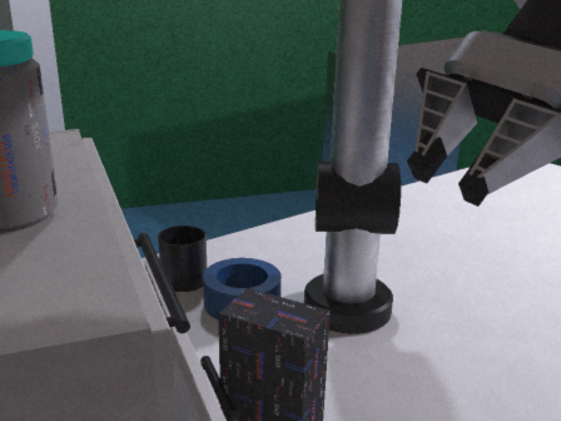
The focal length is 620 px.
Measured from the camera, the closer of the mug at (x=183, y=258) and the box at (x=274, y=367) is the box.
The camera's distance to the spot at pixel (x=375, y=322) comes out to 34.2 inches.
Measured from the camera, the spot at pixel (x=383, y=375) is 31.0 inches away.
The spot at pixel (x=134, y=286) is at a depth of 13.5 inches.
When the spot at pixel (x=20, y=217) and the spot at pixel (x=236, y=276) are compared by camera distance, the farther is the spot at pixel (x=236, y=276).
The range from the camera to the spot at pixel (x=209, y=308) is 35.3 inches.
The picture puts the spot at pixel (x=200, y=281) at a depth of 38.1 inches.
